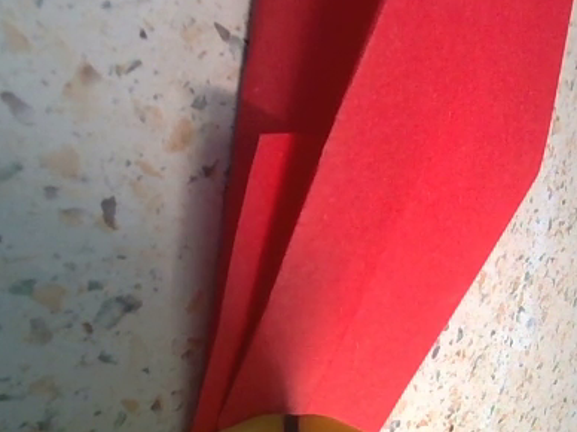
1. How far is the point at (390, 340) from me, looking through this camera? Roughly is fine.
11 cm
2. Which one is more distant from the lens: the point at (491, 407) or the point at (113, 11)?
the point at (491, 407)
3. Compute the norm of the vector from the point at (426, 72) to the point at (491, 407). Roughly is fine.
10 cm
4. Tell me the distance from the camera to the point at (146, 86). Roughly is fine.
7 cm
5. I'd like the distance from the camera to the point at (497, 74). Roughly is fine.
11 cm
